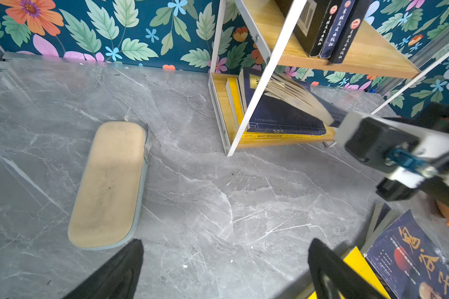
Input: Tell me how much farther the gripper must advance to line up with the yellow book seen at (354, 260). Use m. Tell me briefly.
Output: The yellow book seen at (354, 260) is 0.119 metres ahead.
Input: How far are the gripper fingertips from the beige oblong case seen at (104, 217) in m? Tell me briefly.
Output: I estimate 0.189 metres.
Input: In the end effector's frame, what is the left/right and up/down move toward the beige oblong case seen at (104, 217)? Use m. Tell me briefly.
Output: Move 0.148 metres left and 0.072 metres down.
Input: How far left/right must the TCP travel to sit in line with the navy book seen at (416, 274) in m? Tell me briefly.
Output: Roughly 0.349 metres right for the navy book seen at (416, 274).
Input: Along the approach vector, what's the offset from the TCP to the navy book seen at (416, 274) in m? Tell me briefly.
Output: Roughly 0.115 metres ahead of the tips.
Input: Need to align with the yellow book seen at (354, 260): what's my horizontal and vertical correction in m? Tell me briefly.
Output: Correction is 0.226 metres right and 0.201 metres down.
